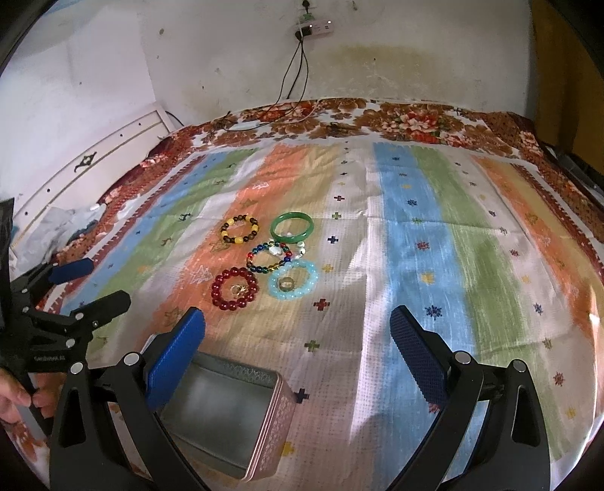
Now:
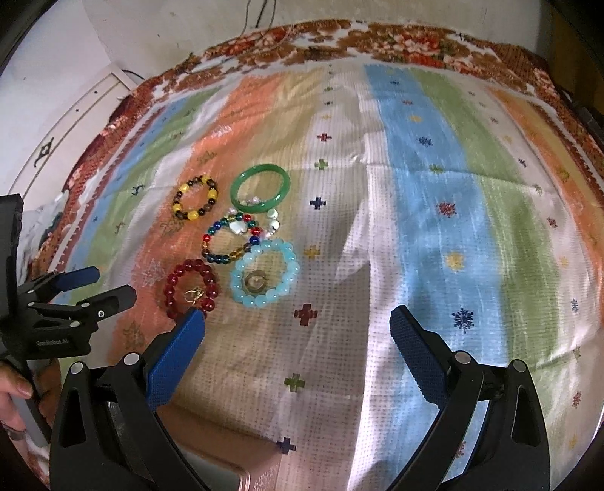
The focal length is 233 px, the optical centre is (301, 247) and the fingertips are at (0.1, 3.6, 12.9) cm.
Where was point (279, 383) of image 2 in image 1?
[300, 346]
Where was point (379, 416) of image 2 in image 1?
[374, 372]
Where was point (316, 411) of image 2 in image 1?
[327, 365]
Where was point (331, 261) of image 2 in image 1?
[340, 273]
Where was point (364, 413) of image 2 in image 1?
[362, 366]
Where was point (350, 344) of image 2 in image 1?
[351, 320]
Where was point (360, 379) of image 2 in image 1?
[359, 341]
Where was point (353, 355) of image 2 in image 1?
[354, 327]
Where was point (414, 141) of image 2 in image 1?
[403, 202]
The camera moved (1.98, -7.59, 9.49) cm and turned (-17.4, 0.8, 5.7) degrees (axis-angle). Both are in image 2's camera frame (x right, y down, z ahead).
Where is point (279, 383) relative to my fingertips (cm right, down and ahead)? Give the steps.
Same point in image 1: (300, 346)
Lens distortion: too large to triangulate
Estimated depth ~ 16.0 cm
Right of the camera ~ -1.7 cm
Down from the camera ~ 10.7 cm
Offset = (right, down, depth) - fingertips = (-1.7, 10.7, 16.0) - (0.1, 3.6, 12.9) = (-1.8, 7.1, 3.1) cm
Would closing now pinch that exact spot? no
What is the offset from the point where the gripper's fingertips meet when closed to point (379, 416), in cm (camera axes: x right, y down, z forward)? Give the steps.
Same point in image 1: (374, 372)
Lens distortion: too large to triangulate
Estimated depth ~ 13.4 cm
Right of the camera ~ 5.9 cm
Down from the camera ~ 12.7 cm
Offset = (right, down, depth) - fingertips = (5.9, 12.7, 13.4) - (0.1, 3.6, 12.9) = (5.8, 9.1, 0.5) cm
Would closing now pinch that exact spot? no
